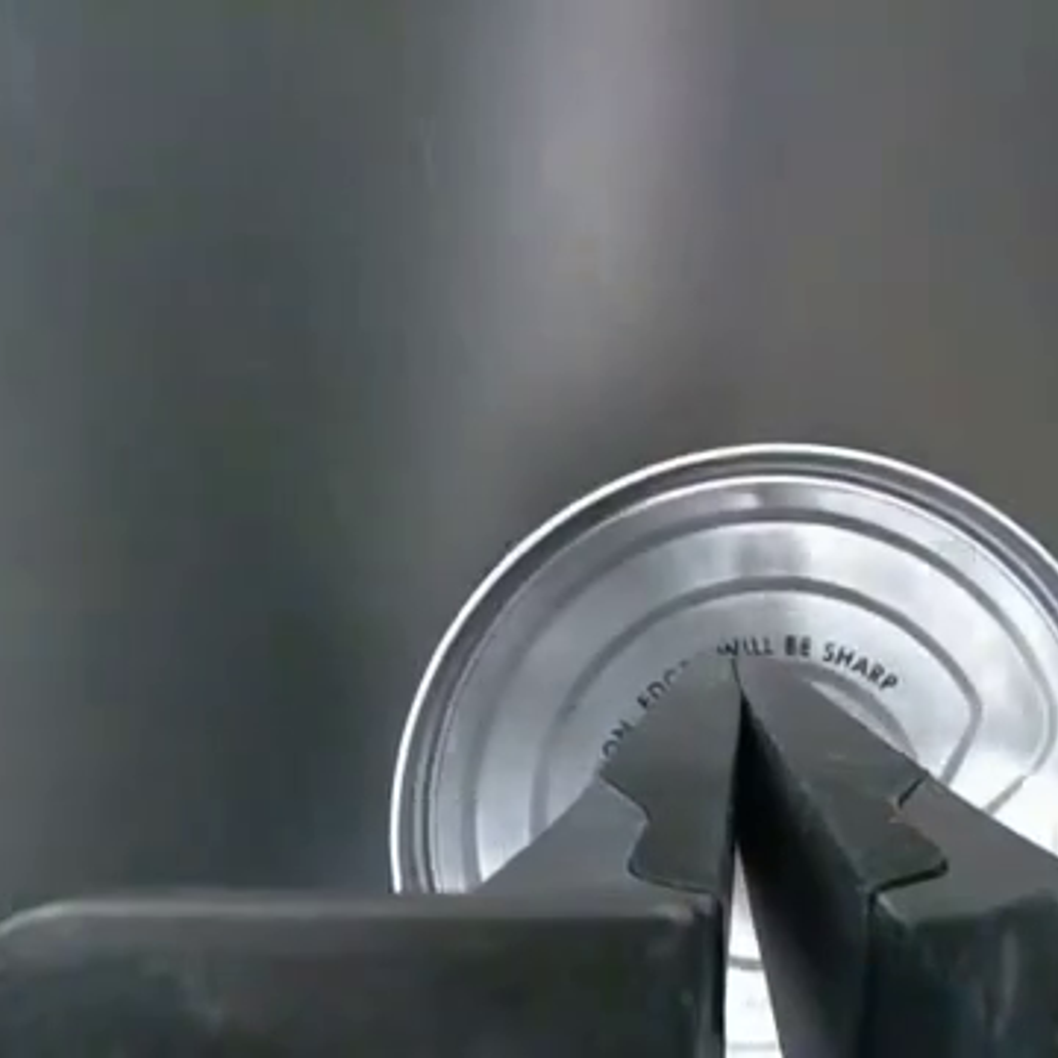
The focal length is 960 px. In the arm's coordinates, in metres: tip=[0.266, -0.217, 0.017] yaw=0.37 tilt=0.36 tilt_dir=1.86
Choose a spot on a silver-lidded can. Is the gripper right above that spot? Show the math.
Silver-lidded can: at (700, 539)
Spot straight below the gripper: (720, 675)
Gap right in the image ≈ -0.002 m
Gap up in the image ≈ 0.019 m
Image right, in the arm's axes = (cos(yaw), sin(yaw)) = (cos(0.37), sin(0.37)) = (0.932, 0.362)
Image up, in the arm's axes = (-sin(yaw), cos(yaw)) = (-0.362, 0.932)
Move = gap right × image right + gap up × image up = -0.002 × (0.932, 0.362) + 0.019 × (-0.362, 0.932) = (-0.009, 0.017) m
Goal = tip + move = (0.266, -0.217) + (-0.009, 0.017) = (0.257, -0.200) m
Distance to move = √((-0.009)² + 0.017²) = 0.019 m
Lined up (within 0.02 m)? 0.019 < 0.02, so yes
